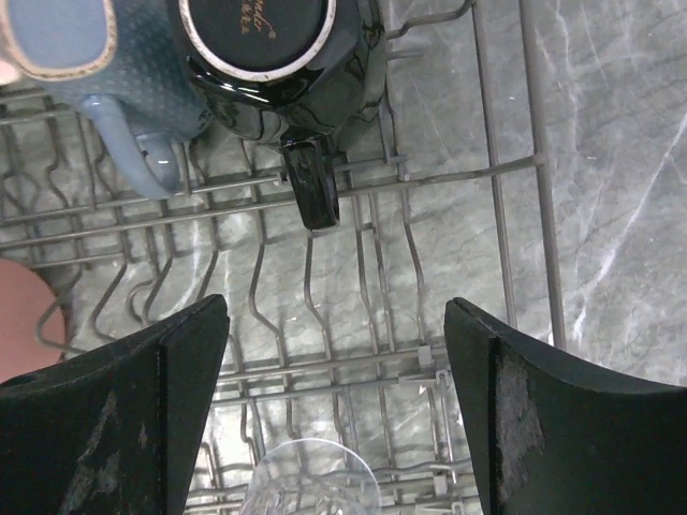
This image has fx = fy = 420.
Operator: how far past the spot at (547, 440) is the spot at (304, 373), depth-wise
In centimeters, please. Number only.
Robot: 19.1
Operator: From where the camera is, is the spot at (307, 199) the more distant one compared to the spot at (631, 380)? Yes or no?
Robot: Yes.
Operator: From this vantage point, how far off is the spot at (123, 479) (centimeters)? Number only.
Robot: 7.8
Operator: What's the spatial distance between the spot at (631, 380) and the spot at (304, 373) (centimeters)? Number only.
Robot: 21.1
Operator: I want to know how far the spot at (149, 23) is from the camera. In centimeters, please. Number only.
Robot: 16.7
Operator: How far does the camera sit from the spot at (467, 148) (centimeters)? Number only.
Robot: 24.5
